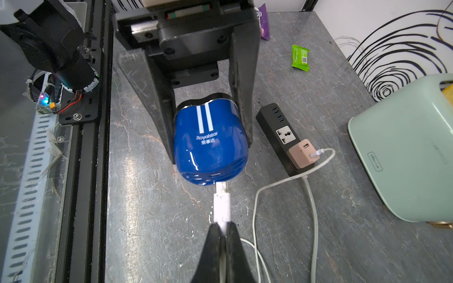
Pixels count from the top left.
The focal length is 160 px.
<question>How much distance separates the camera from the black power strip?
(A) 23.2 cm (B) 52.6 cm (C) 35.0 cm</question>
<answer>C</answer>
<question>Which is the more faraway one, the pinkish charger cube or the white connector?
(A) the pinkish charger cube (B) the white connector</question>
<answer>A</answer>
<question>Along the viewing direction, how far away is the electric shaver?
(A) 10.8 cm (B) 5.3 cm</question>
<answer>A</answer>
